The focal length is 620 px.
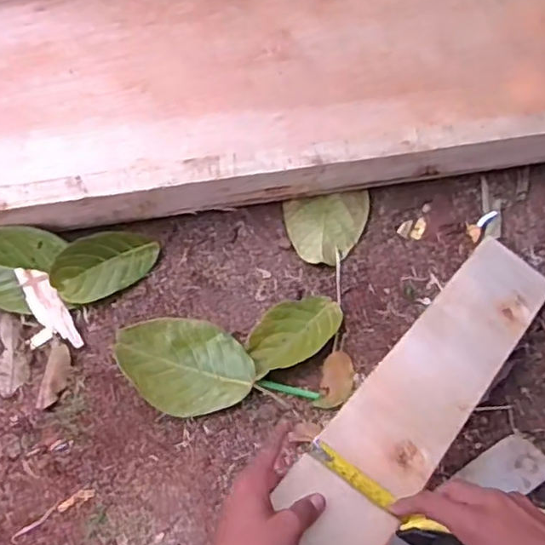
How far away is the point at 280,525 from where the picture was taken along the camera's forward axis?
1.462ft

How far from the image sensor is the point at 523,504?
458mm

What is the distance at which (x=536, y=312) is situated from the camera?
0.736m

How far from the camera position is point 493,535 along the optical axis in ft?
1.439

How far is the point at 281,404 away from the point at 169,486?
0.522 ft

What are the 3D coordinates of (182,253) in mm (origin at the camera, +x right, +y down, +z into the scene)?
(-119, -23, 838)

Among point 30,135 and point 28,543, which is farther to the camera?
point 30,135

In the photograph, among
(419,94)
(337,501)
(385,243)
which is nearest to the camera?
(337,501)

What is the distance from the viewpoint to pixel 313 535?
0.487 metres

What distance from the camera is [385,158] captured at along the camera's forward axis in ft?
2.617

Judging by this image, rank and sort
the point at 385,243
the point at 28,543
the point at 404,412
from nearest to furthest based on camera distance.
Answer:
the point at 404,412 → the point at 28,543 → the point at 385,243

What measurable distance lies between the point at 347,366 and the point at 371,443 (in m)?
0.185

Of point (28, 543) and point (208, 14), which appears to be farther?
point (208, 14)

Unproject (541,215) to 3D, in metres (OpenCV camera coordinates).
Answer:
(0.357, -0.074, 0.821)

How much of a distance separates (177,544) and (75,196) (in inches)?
17.28

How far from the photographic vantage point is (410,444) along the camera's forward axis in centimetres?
56.8

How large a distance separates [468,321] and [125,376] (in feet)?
1.355

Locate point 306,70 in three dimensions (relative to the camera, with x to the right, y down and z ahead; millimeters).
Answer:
(52, -295, 952)

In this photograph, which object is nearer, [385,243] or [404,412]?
[404,412]

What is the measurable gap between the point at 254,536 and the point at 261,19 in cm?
79.0

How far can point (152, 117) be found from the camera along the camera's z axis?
928 mm

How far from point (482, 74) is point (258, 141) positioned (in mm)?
339

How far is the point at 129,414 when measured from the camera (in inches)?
29.11
